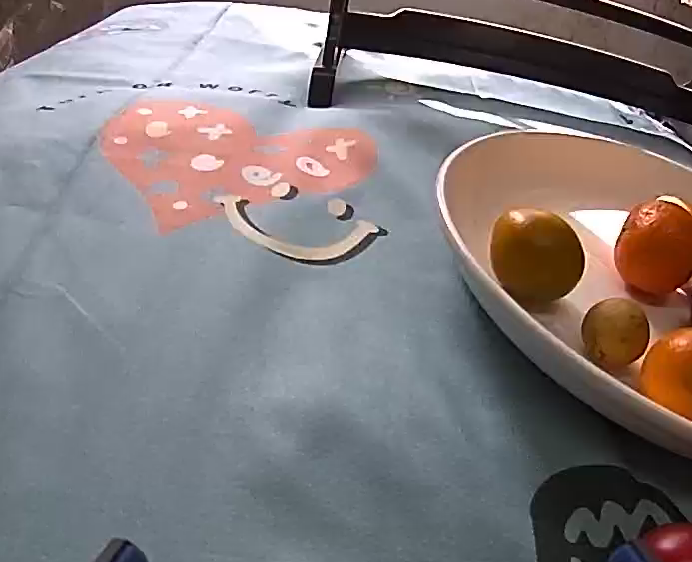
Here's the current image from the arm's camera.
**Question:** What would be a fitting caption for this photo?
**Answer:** A pale bowl of round fruit rests on a blue-grey cloth printed with a cheerful design.

**Question:** What depth does the camera see the white oval plate at 476,181 at?
**Answer:** 30.7 cm

**Question:** If I'm looking through this camera, how far away is point 8,188?
**Answer:** 27.2 cm

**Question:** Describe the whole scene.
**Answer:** A blue-grey cloth with a pink heart and a smiling face printed on it covers a surface. On the right, a pale dish holds several round fruits in orange and yellow-green tones. A dark frame-like object stands at the back, and a bit of something red shows in the bottom right corner.

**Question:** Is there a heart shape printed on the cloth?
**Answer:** Yes, a pink heart is printed on the cloth.

**Question:** What's the distance to point 604,531 from the camera position?
**Answer:** 17.3 cm

**Question:** What's the camera depth reading for point 534,145?
**Answer:** 34.5 cm

